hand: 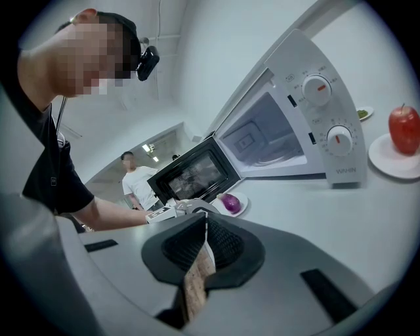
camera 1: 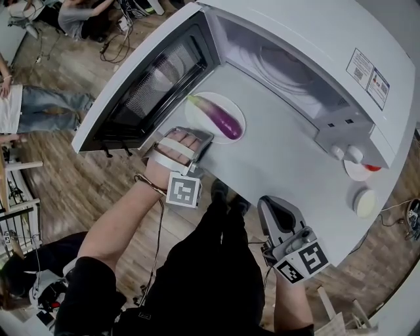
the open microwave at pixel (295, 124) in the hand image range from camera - 5.9 inches
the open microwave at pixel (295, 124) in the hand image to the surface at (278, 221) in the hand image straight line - 7.7 inches
